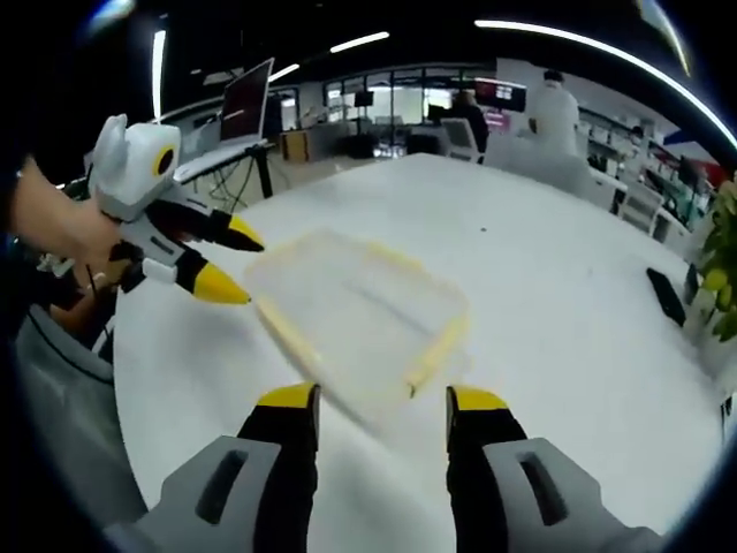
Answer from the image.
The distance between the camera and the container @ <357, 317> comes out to 242 millimeters.
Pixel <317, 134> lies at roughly 4143 millimeters from the camera.
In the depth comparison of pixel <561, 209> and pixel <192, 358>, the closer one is pixel <192, 358>.
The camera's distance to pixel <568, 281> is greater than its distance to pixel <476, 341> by 63 millimeters.
